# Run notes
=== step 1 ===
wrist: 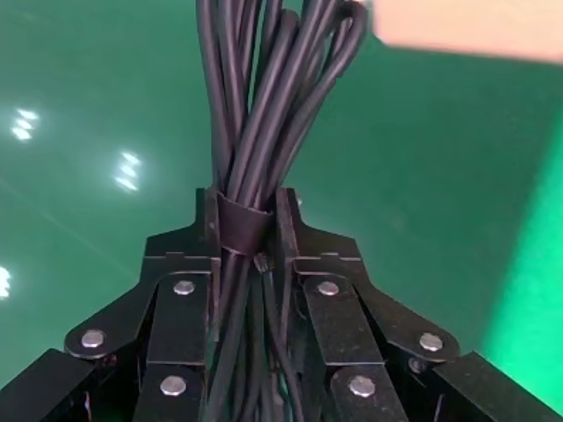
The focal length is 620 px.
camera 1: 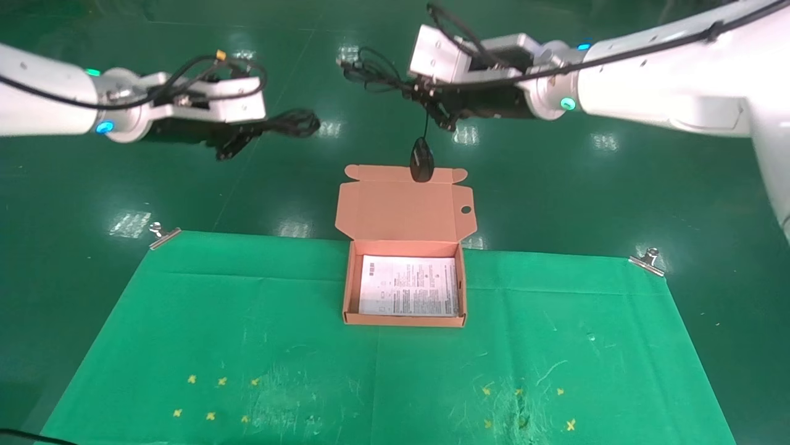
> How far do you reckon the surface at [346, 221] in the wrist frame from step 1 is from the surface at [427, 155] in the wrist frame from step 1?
0.09 m
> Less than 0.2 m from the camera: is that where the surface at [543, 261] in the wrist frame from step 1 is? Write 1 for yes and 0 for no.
0
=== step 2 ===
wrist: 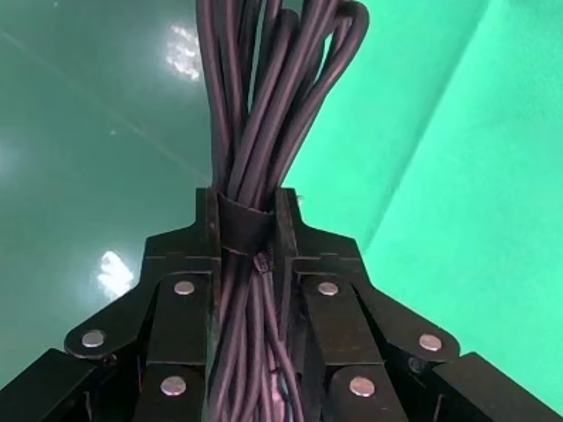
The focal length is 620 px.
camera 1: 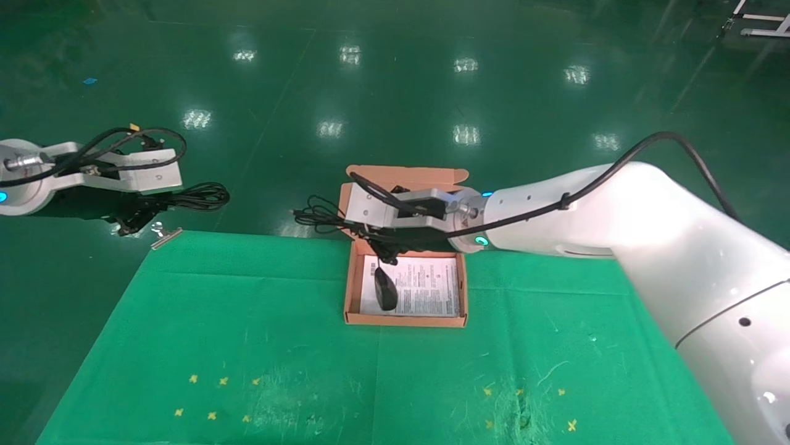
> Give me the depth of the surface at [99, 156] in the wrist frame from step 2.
0.58 m
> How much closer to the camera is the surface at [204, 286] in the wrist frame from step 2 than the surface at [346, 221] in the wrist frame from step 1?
0.42 m
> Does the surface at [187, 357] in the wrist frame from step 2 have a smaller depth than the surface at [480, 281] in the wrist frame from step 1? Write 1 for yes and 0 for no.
1
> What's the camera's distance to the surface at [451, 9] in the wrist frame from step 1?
0.46 m
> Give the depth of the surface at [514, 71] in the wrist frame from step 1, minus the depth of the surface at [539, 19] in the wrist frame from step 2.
0.08 m
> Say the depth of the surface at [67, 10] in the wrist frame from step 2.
0.55 m
